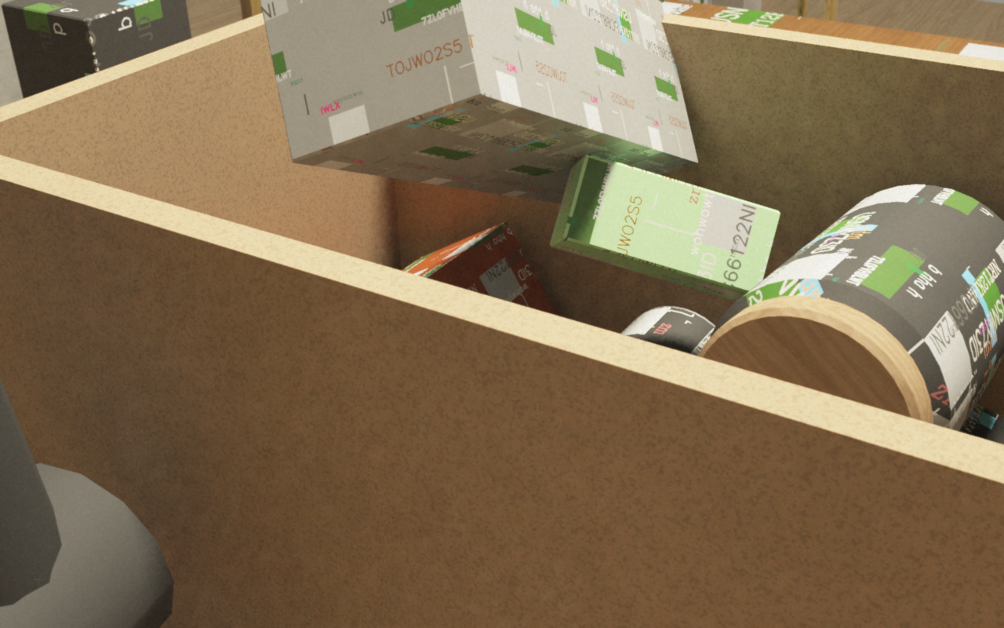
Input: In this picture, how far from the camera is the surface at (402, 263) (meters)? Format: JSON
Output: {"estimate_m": 0.634}
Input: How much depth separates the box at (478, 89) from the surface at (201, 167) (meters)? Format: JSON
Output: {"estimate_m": 0.175}
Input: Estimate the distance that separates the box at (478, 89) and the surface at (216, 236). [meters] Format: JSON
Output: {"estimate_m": 0.082}
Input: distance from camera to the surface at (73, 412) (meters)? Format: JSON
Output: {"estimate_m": 0.397}
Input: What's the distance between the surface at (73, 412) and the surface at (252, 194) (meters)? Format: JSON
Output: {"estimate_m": 0.154}
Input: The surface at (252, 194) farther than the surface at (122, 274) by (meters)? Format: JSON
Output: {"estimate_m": 0.174}
